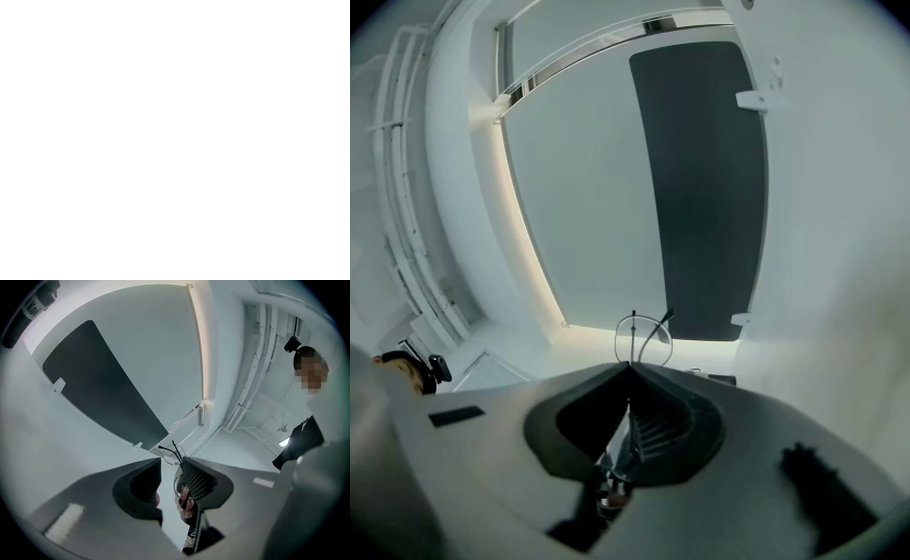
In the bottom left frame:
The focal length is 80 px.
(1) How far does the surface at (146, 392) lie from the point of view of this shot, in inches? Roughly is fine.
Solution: ~22in
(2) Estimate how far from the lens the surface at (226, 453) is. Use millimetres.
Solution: ~2262mm
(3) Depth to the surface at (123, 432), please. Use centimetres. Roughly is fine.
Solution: ~43cm
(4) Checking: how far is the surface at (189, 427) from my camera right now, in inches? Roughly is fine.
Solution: ~58in
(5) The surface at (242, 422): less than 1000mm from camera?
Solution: no
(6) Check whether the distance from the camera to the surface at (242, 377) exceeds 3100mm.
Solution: no
